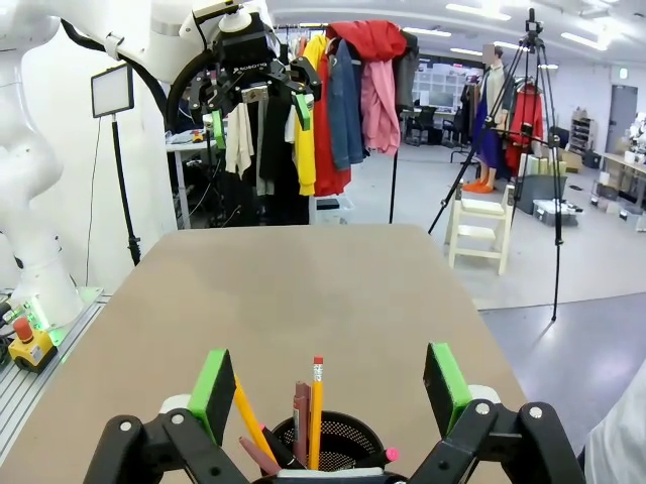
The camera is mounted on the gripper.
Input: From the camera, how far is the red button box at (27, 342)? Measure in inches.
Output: approx. 21.4 inches
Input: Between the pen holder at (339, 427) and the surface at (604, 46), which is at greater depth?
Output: the surface at (604, 46)
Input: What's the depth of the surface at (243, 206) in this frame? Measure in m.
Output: approx. 2.991 metres
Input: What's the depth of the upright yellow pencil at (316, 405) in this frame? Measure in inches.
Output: approx. 9.6 inches
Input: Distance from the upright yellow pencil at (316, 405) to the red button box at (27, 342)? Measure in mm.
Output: approx. 660 millimetres
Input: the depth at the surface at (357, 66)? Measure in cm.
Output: approx. 164.7 centimetres
